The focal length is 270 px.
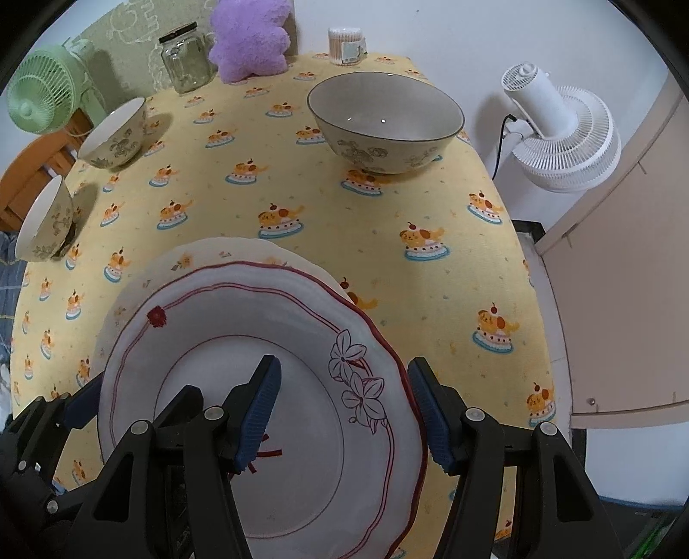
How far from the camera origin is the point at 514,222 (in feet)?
3.224

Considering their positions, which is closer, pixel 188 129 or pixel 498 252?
pixel 498 252

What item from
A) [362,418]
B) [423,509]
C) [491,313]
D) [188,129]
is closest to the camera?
[362,418]

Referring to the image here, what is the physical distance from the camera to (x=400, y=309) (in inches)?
7.02

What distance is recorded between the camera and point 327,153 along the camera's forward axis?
23.2 cm

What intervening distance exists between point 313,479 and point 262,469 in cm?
2.9

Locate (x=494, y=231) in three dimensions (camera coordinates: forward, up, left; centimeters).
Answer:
(20.4, 5.7, -13.5)

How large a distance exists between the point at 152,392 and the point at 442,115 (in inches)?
11.72

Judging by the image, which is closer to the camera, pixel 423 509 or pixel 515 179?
pixel 423 509

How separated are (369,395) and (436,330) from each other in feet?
0.284

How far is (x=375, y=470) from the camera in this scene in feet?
0.309

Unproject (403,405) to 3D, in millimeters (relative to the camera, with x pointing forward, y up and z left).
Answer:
(99, -45, -25)

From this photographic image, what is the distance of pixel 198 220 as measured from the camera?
0.676 feet

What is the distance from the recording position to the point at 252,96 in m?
0.283

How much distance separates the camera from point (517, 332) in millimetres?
172

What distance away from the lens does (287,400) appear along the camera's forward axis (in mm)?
129

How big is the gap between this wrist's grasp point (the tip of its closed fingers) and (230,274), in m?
0.077

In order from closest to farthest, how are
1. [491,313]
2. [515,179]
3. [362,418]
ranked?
[362,418], [491,313], [515,179]

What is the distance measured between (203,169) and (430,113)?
23.2 centimetres

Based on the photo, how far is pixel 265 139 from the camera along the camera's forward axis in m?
0.243

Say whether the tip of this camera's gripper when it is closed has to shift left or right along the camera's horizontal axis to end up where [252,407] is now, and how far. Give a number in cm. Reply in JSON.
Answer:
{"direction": "left", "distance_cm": 3.2}

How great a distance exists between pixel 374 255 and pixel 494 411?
0.145 metres

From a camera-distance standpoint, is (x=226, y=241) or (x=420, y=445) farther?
(x=226, y=241)

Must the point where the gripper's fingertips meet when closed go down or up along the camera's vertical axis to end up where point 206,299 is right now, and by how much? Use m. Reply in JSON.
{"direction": "up", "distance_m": 0.034}

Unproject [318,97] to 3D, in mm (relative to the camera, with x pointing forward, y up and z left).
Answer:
(174, 163, 20)

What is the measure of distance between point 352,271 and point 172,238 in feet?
0.542

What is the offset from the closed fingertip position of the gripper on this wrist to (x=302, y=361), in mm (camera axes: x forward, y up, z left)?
(2, 2, 21)
